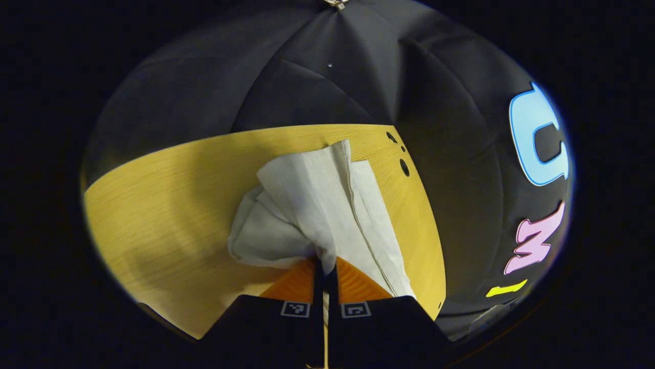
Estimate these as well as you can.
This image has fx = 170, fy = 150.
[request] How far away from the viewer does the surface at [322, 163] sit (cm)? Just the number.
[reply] 17.7
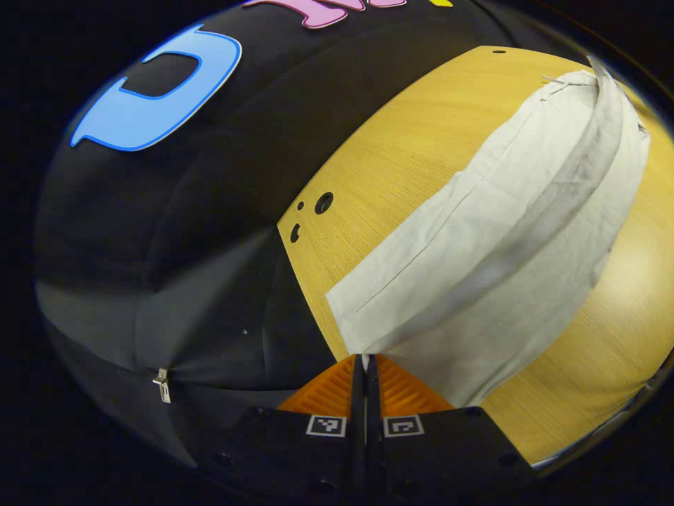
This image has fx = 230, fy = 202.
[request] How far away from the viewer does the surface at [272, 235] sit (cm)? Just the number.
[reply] 59.6
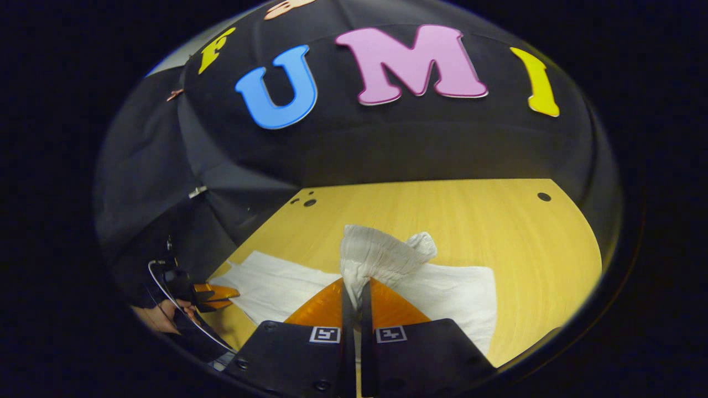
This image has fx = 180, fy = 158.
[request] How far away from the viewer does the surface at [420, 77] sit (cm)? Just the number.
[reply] 33.2
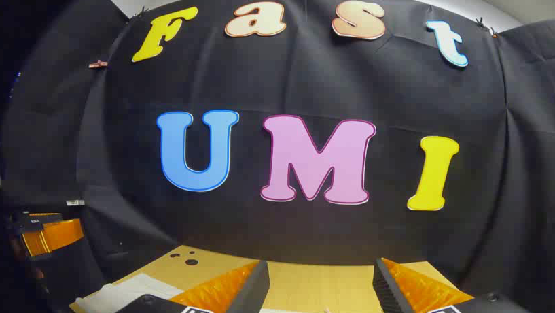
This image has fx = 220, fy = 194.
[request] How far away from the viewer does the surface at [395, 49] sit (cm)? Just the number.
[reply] 63.7
